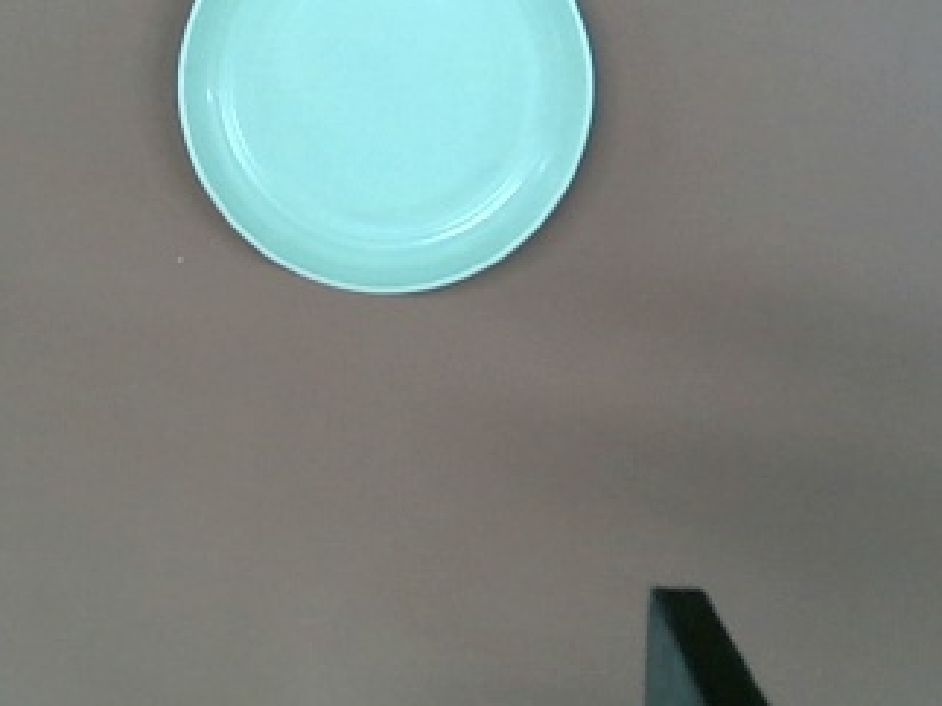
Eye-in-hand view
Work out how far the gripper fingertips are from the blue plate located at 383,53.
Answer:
41.5 centimeters
